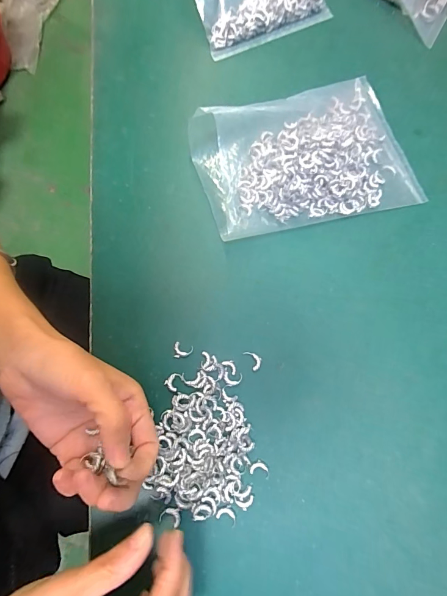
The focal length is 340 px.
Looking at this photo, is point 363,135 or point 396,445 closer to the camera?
point 396,445

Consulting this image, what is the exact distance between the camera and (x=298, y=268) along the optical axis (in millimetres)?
307

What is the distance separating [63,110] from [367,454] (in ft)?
4.749

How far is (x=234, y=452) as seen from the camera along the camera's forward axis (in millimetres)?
264

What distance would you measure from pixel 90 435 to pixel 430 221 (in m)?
0.338

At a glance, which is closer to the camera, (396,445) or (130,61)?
(396,445)

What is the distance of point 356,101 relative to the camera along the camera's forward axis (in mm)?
348

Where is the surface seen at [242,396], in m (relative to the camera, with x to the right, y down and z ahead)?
(0.015, 0.079, 0.277)

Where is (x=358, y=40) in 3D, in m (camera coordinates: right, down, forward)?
(0.148, -0.282, 0.376)

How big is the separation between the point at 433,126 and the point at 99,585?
0.458 m

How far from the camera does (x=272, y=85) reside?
36.2cm

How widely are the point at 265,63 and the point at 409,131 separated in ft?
0.542

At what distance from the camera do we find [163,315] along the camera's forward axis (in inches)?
11.55

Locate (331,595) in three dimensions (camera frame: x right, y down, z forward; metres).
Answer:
(0.078, 0.214, 0.248)

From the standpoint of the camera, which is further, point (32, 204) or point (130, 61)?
point (32, 204)

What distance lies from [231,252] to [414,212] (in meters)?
0.177

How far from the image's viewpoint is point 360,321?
297mm

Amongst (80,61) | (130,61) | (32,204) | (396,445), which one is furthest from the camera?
(80,61)

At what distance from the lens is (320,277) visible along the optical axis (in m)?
0.306

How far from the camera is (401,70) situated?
367 millimetres

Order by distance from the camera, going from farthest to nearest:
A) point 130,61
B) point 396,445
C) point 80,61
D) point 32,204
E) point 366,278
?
1. point 80,61
2. point 32,204
3. point 130,61
4. point 366,278
5. point 396,445

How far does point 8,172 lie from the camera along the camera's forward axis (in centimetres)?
115.0

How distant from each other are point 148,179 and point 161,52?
5.92 inches
